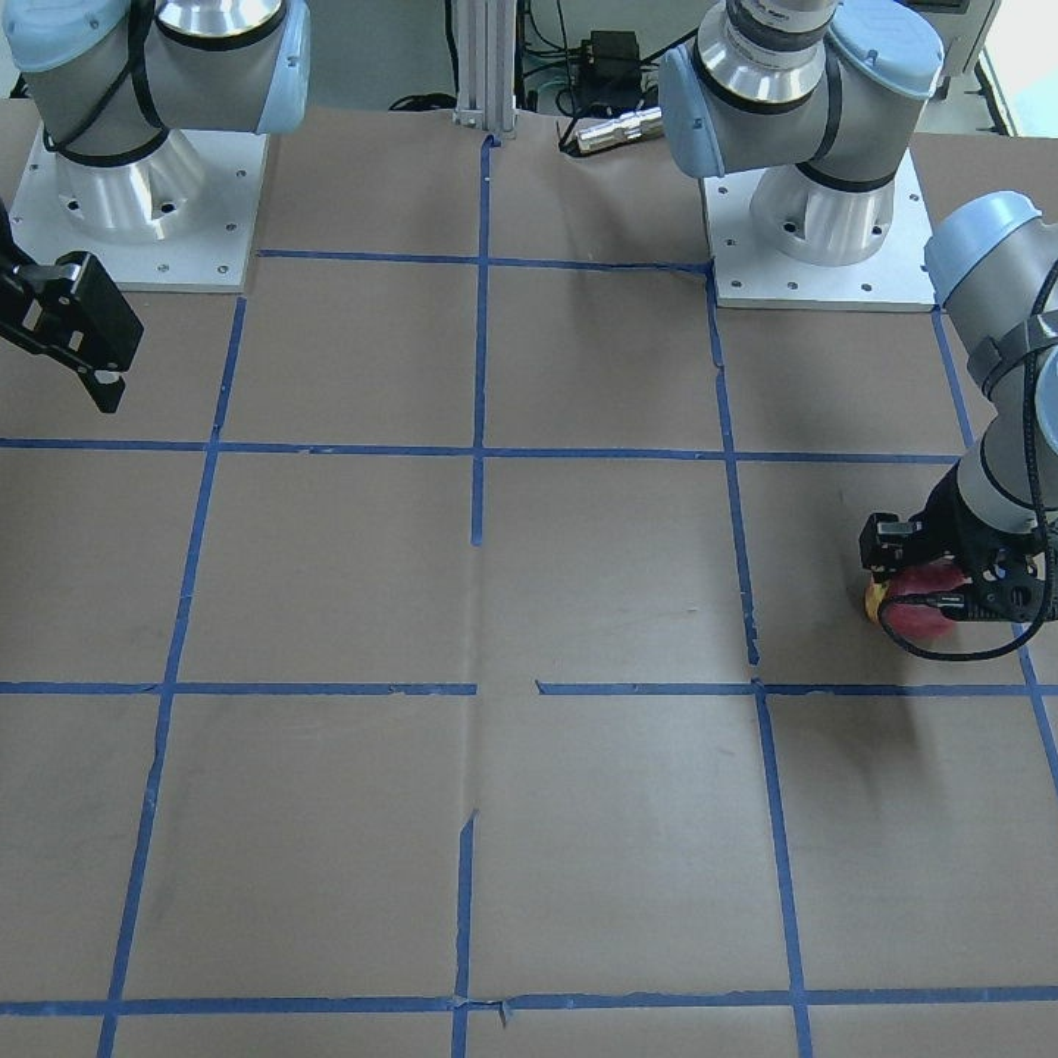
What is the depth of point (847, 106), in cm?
93.7
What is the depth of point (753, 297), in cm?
108.0
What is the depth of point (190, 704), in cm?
83.6
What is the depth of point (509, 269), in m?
1.090
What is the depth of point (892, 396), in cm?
103.2
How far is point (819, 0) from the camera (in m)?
0.798
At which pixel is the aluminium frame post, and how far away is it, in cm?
(485, 30), 108.9 cm
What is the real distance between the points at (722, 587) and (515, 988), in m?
0.374
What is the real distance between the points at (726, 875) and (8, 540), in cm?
67.6
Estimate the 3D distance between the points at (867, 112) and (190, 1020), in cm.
94.0
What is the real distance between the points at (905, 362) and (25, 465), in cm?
86.1
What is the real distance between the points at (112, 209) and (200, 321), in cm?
14.7
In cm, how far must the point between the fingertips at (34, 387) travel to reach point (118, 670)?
34.2
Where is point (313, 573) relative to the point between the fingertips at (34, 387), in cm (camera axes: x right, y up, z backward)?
7.7, -11.6, -33.1
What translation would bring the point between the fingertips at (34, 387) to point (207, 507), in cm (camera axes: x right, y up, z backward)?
-2.6, -5.7, -36.0
